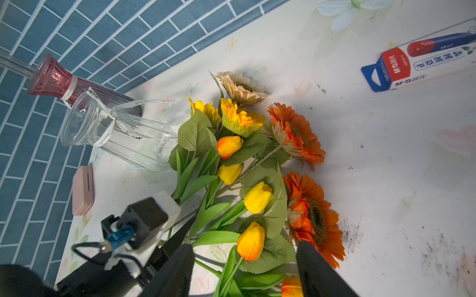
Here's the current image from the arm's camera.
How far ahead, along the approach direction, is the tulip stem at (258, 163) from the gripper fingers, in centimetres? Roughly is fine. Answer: Roughly 18cm.
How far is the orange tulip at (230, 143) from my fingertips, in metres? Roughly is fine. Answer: Roughly 0.19m.
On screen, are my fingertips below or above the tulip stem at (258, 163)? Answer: Below.
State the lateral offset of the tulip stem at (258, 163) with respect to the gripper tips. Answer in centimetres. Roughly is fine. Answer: 3cm right.
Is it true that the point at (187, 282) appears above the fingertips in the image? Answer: No.
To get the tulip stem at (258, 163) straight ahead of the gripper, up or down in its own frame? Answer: Down.
